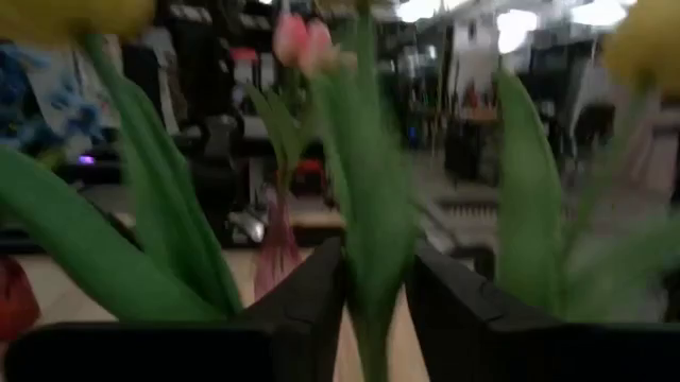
| planar end effector move to the yellow tulip at <38, 21> | 7.2 cm left, then 6.4 cm up |
